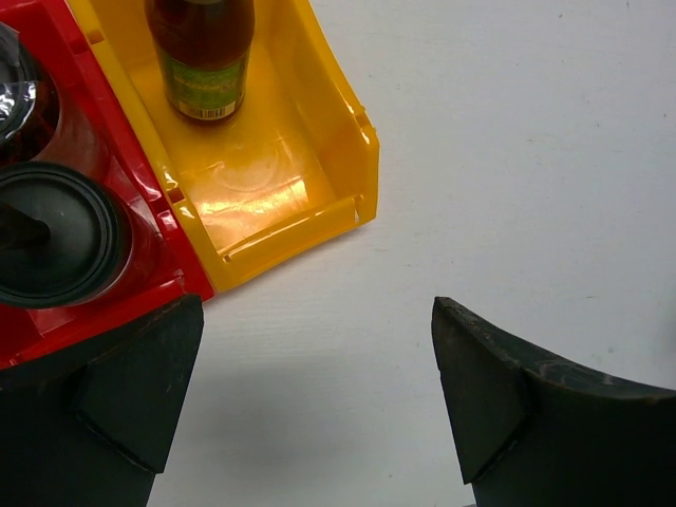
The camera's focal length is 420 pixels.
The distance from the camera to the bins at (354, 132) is 24.3 centimeters.
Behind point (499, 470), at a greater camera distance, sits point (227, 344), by 20.3 centimeters.
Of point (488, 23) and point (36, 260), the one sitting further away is point (488, 23).
